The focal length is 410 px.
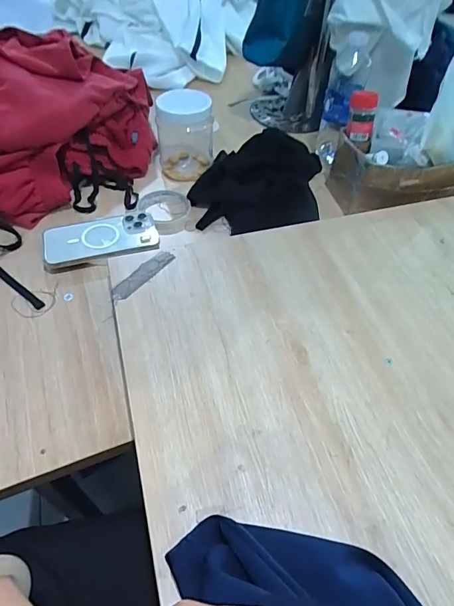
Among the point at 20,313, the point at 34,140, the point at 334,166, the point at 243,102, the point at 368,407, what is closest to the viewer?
the point at 368,407

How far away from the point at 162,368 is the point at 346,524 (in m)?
0.228

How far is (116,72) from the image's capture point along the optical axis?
28.52 inches

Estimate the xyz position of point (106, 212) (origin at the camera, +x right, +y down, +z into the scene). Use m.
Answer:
(-0.198, -0.148, 0.681)

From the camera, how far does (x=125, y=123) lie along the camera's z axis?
0.719 m

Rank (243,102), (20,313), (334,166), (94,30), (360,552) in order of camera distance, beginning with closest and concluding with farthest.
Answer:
(360,552) < (20,313) < (334,166) < (243,102) < (94,30)

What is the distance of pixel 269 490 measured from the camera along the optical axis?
1.227ft

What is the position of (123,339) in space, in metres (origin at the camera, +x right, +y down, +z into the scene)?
(-0.116, 0.041, 0.466)

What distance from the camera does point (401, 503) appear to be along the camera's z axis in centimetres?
36.8

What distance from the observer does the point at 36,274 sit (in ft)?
1.896

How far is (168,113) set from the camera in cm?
65.7

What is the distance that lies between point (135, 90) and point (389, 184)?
1.496ft

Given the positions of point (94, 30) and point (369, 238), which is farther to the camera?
point (94, 30)

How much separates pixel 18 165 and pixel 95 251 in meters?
0.190

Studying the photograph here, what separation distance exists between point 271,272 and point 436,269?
216mm

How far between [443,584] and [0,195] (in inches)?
27.12

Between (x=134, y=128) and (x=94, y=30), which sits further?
(x=94, y=30)

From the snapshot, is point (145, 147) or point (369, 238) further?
point (145, 147)

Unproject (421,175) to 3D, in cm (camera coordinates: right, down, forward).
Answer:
(29.3, -19.1, 62.2)

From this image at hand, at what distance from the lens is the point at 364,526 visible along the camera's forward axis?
1.163 feet

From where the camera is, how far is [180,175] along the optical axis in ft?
2.440

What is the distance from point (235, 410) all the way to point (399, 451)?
0.533 ft

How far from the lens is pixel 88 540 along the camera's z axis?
0.400 m
